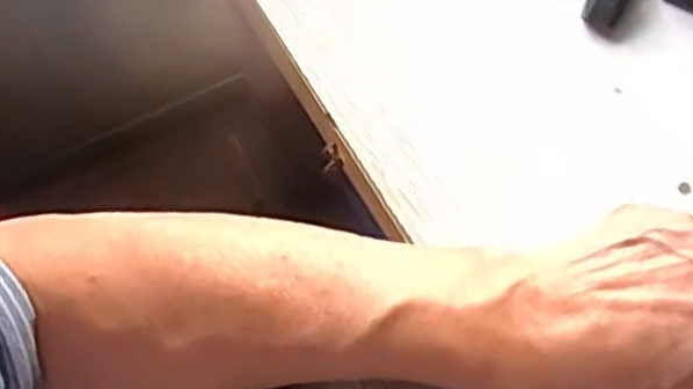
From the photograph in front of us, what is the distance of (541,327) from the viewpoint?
1.028ft

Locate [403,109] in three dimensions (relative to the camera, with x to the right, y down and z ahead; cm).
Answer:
(3.2, -4.7, 44.7)

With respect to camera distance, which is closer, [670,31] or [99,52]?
[670,31]

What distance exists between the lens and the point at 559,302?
0.320m

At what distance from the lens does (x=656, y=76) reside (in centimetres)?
44.8

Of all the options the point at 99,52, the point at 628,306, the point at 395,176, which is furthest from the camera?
the point at 99,52

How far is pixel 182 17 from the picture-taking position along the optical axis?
135.8cm

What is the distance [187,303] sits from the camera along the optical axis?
0.330 meters

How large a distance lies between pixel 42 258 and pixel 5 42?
110.8 cm

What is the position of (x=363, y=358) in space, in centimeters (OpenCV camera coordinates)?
(0.7, 6.5, 32.9)

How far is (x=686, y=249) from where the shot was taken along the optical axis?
32.3 centimetres

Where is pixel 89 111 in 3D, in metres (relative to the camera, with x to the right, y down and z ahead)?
(-0.452, -0.147, 1.448)

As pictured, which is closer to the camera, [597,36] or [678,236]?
[678,236]

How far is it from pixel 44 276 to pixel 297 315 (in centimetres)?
10.1

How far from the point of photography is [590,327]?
312 mm

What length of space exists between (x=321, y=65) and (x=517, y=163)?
4.83 inches

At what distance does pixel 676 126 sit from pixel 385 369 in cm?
22.1

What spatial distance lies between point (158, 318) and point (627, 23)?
30.7 centimetres

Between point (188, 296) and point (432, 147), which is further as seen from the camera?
point (432, 147)

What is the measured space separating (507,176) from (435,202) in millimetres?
41

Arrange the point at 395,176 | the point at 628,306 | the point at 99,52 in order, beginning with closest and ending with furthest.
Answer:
the point at 628,306 → the point at 395,176 → the point at 99,52

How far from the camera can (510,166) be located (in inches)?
16.93

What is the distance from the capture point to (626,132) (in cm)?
43.4
